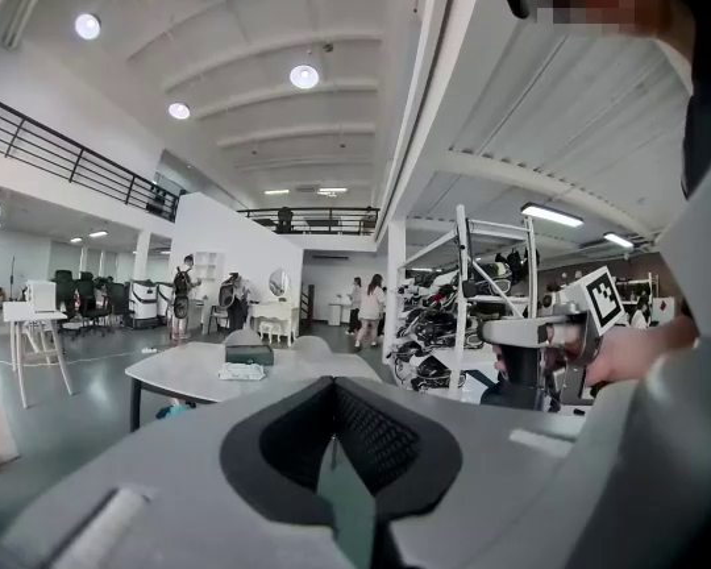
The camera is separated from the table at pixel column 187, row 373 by 0.7 meters.
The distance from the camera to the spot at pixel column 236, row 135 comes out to 5.2 meters.
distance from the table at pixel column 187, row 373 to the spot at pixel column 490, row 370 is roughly 2.5 meters
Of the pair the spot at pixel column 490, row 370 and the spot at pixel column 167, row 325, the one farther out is the spot at pixel column 167, row 325.
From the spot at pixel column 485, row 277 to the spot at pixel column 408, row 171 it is 1.5 meters.
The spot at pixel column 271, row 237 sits 4.4 meters from the camera.
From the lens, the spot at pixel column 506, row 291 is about 1.2 meters away.
